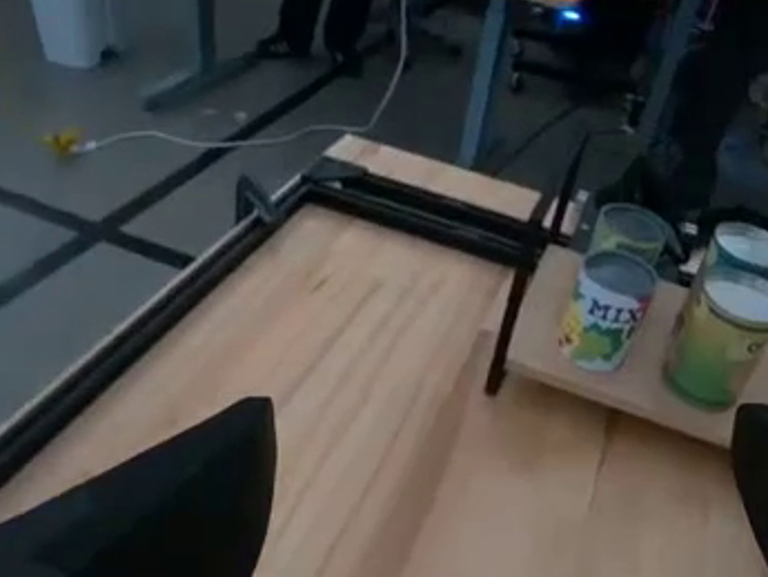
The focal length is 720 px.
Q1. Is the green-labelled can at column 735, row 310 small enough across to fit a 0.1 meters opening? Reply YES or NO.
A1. YES

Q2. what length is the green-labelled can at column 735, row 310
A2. 0.114 meters

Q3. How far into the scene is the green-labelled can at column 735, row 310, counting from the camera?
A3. 0.559 meters

